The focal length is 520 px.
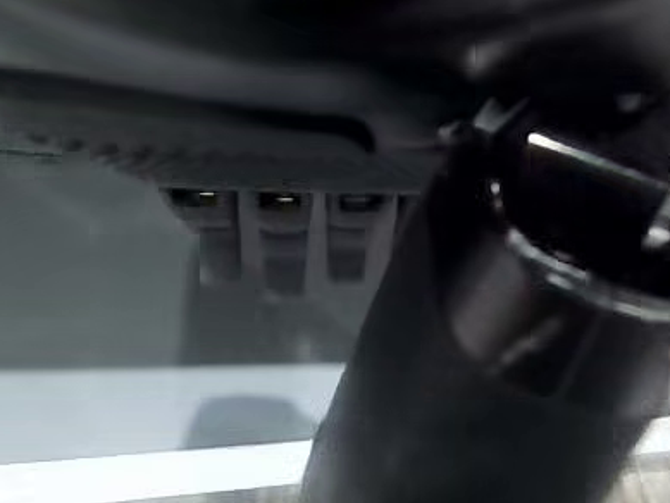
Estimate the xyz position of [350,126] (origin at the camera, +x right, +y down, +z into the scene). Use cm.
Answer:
(0.2, -1.5, 6.4)

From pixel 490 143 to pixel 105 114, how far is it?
0.04 metres

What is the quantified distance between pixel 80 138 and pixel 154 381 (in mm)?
400

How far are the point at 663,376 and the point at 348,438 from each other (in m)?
0.04

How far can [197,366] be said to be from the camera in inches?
17.38

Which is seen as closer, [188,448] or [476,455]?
[476,455]

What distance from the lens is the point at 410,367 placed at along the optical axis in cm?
6.5

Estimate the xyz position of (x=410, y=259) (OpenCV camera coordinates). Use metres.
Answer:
(0.009, 0.001, 0.066)

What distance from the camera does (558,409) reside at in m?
0.06

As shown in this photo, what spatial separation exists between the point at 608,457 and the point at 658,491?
773 millimetres

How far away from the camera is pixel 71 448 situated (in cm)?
38.9

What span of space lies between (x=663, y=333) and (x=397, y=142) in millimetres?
36

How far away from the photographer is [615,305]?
5.1 cm

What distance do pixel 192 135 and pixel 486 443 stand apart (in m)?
0.05

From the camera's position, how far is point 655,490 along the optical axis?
662 mm

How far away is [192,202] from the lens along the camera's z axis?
10.5 centimetres

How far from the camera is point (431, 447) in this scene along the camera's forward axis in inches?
2.56

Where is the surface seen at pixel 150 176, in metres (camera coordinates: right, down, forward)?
(-0.027, -0.011, 0.076)

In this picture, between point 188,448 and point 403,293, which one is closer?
point 403,293

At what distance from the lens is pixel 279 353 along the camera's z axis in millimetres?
461
